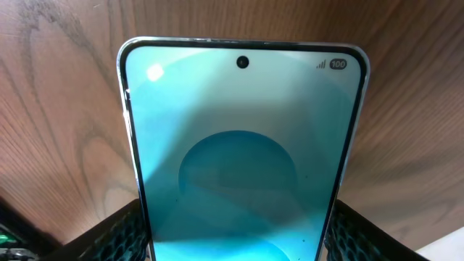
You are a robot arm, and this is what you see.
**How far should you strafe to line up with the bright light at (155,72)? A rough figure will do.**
left by 2 centimetres

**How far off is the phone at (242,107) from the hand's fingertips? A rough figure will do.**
about 5 centimetres

